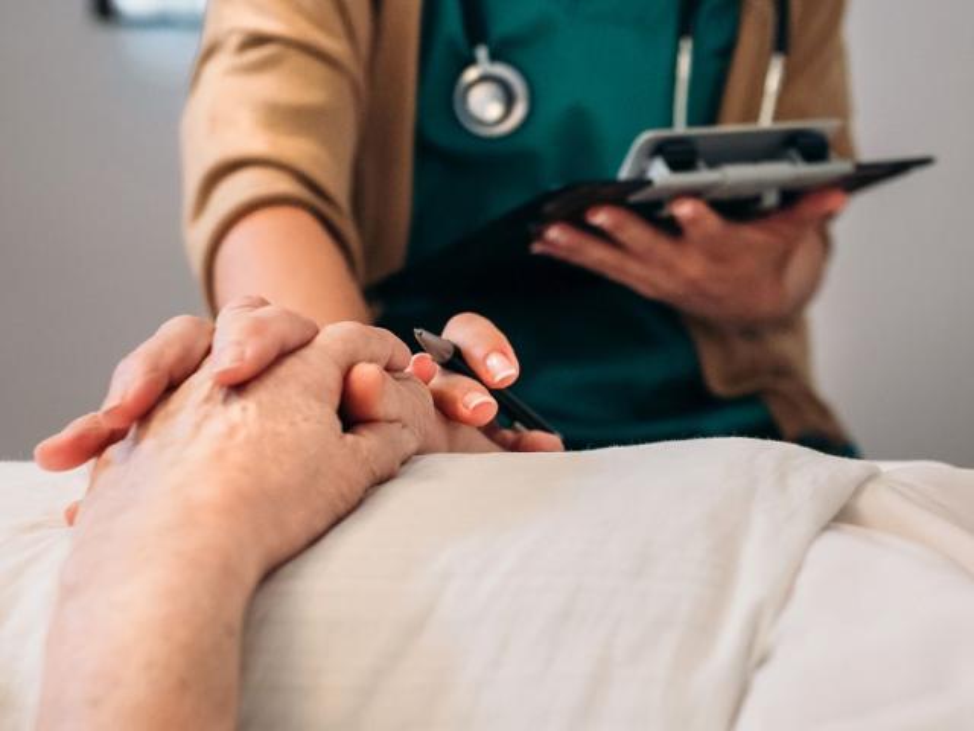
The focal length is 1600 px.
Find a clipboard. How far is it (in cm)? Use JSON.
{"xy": [649, 194], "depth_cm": 75.2}
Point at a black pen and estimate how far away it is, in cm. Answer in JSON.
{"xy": [461, 367], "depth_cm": 62.4}
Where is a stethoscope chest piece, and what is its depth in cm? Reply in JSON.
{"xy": [490, 96], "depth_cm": 86.8}
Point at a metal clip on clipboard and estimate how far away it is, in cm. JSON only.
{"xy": [734, 163], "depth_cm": 77.4}
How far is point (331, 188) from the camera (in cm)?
80.3
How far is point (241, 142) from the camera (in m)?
0.791
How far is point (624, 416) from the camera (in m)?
0.890
